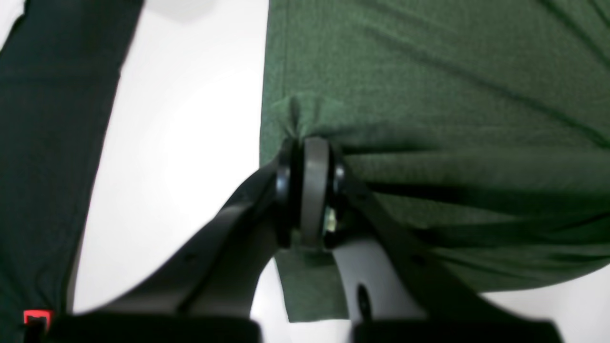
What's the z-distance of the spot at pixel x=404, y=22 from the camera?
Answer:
0.249 m.
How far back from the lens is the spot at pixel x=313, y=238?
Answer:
0.101 m.
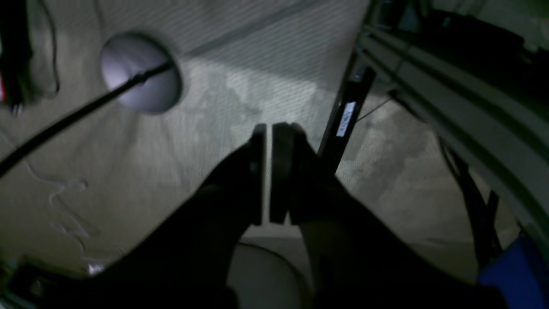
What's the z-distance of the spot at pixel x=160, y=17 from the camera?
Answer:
0.578 m.
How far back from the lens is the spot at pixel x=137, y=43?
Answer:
0.619 m.
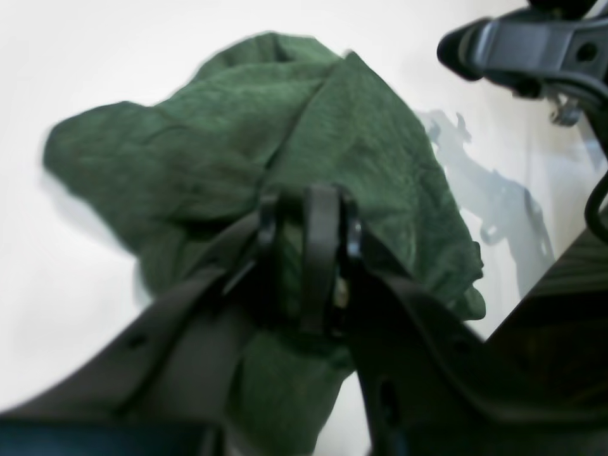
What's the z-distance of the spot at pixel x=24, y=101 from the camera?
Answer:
0.161 m.
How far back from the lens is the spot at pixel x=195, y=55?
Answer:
0.212 m.
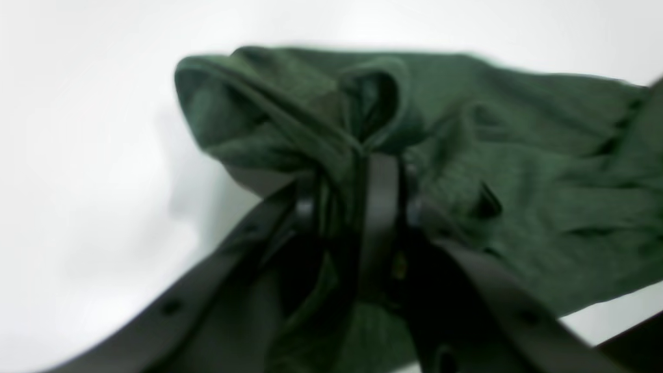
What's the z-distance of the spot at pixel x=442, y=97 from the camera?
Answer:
0.192 m.
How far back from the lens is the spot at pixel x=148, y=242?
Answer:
0.159 m.
